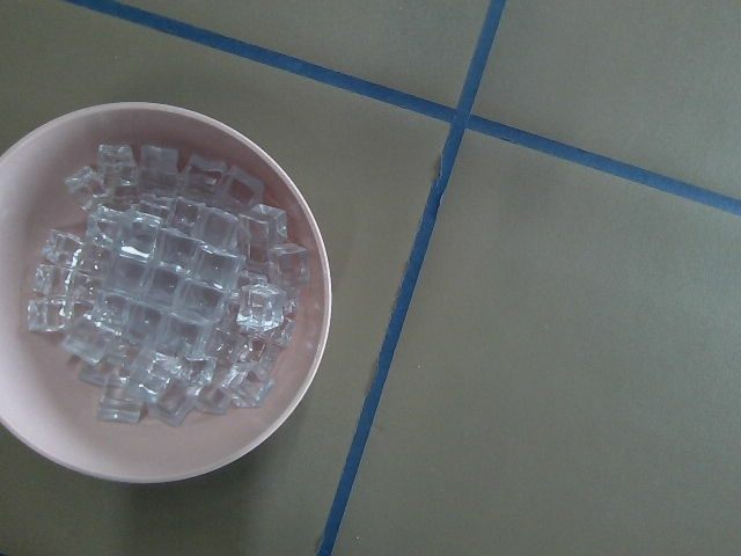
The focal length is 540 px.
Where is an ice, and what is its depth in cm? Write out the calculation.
Location: (63, 246)
Opposite edges: (46, 243), (78, 254)
Span in pixels = sqrt((78 - 46)^2 + (254 - 243)^2) = 34 px
Actual span ≈ 2.1 cm
Depth = focal length * actual span / span in pixels = 540 * 2.1 / 34 = 33.4 cm
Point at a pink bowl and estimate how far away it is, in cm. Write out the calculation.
Location: (48, 408)
Opposite edges: (165, 105), (165, 481)
Span in pixels = 481 - 105 = 376 px
Actual span ≈ 20.1 cm
Depth = focal length * actual span / span in pixels = 540 * 20.1 / 376 = 28.9 cm
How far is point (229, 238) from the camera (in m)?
0.33
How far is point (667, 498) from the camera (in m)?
0.39
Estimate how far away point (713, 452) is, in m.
0.39
